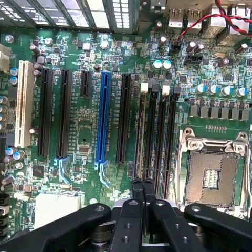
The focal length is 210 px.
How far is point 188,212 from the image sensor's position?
10.1cm

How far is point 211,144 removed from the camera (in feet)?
0.691

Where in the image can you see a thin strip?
[141, 123]

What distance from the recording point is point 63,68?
0.215m

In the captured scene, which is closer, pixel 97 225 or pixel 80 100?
pixel 97 225

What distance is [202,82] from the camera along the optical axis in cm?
21.1

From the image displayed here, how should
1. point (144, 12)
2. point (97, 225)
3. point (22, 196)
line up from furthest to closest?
point (22, 196), point (144, 12), point (97, 225)

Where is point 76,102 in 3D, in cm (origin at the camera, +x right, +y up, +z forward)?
(-5.2, 2.4, 21.6)

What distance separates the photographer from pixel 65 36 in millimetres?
214

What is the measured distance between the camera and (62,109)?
209mm

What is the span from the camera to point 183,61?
0.212m

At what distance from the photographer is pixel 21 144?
203mm

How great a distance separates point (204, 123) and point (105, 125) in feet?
0.330

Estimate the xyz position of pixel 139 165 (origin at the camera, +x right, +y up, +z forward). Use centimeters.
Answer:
(1.4, -4.2, 21.4)

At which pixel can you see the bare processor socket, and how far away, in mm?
[214,176], 212 mm

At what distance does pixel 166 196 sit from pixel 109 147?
3.05 inches

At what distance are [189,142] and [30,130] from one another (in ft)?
0.528

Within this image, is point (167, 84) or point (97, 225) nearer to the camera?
point (97, 225)

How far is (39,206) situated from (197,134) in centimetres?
18.0
